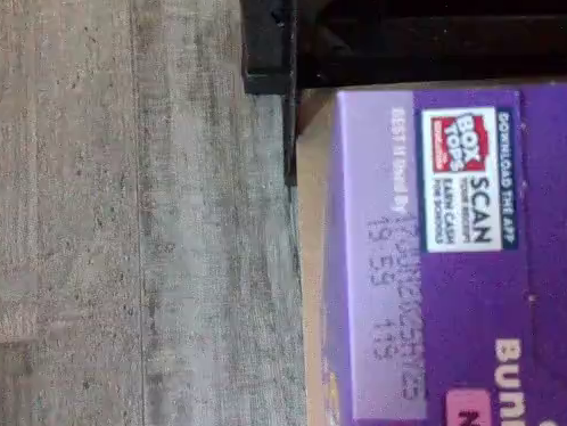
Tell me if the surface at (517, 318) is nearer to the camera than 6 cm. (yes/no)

No.

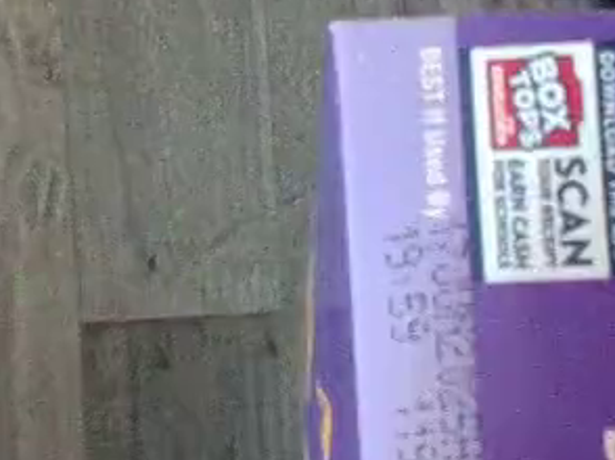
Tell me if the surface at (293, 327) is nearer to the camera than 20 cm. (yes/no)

No.

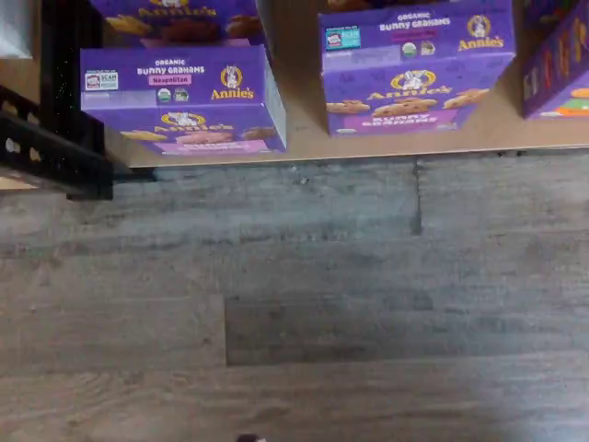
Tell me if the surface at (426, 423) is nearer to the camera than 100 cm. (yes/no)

Yes.

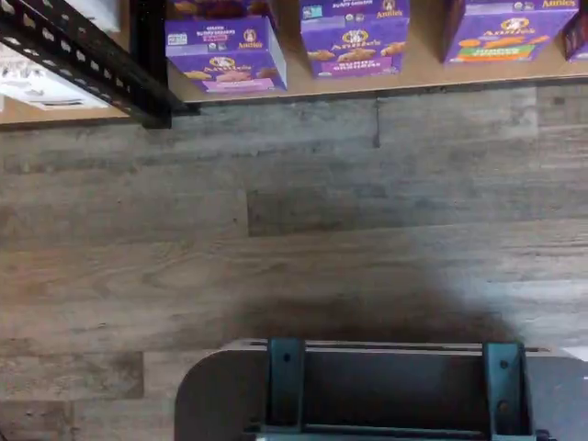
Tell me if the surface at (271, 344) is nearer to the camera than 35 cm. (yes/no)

No.

